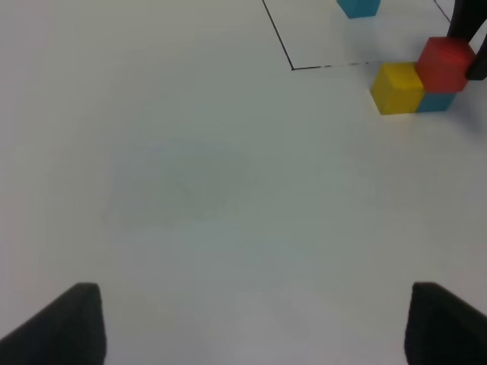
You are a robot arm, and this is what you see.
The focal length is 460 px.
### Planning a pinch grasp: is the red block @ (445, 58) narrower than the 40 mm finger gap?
No

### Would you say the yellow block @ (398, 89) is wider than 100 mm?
No

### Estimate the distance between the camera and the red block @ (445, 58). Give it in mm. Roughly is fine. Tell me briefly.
About 453 mm from the camera.

